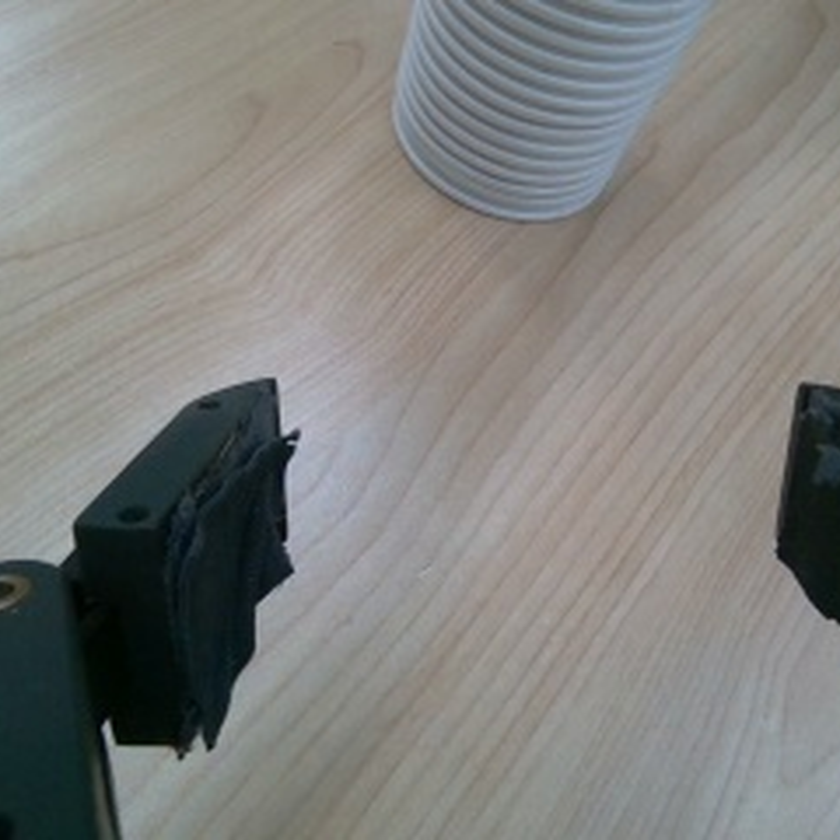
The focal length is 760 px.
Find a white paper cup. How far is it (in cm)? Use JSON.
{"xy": [533, 78], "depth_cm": 18.3}
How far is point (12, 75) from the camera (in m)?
0.209
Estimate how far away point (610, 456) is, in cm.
19.9
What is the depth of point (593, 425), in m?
0.202
